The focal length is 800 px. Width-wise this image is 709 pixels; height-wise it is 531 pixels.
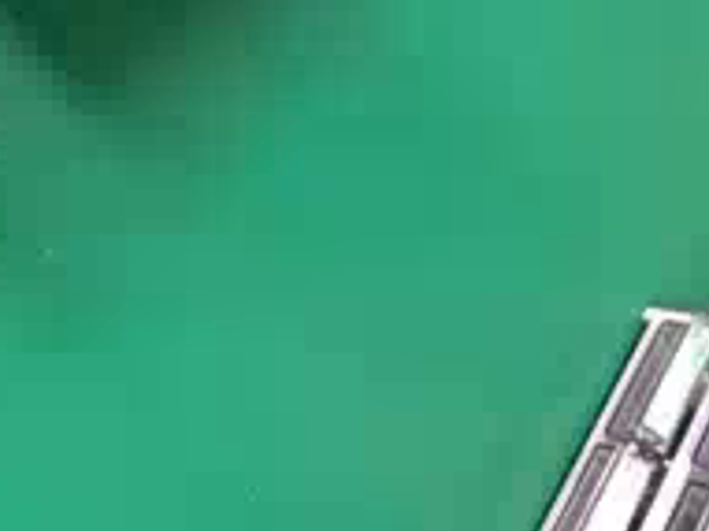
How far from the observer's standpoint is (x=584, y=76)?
0.425 meters

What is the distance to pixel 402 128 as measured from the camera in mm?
348

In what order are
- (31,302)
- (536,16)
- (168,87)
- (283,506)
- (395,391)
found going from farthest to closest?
(536,16) > (395,391) > (283,506) > (168,87) > (31,302)

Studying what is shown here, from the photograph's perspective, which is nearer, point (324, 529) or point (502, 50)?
point (324, 529)

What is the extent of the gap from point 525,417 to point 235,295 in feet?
0.606

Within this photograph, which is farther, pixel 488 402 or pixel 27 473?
pixel 488 402

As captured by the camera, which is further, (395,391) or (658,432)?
(658,432)

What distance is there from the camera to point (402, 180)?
1.151 ft

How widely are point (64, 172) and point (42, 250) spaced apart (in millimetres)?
27

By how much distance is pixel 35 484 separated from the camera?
25.6 centimetres

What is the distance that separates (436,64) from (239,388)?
6.44 inches

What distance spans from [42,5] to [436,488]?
0.269 meters

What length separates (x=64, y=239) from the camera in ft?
0.833

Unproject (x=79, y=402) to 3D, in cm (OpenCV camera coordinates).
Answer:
(-9.3, 4.7, 26.4)

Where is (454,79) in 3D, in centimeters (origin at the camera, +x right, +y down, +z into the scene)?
(4.3, -8.3, 36.5)

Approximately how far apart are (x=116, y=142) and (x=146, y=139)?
0.011 metres

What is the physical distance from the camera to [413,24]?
346 millimetres

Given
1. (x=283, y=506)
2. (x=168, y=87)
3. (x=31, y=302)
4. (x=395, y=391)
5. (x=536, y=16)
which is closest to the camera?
(x=31, y=302)

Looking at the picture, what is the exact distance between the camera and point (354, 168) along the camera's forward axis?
0.333 meters

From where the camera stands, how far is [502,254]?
0.397 metres

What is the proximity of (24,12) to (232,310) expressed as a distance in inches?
5.11

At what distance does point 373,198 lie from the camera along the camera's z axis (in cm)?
34.1

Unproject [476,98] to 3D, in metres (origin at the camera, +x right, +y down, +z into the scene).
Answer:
(0.054, -0.076, 0.375)
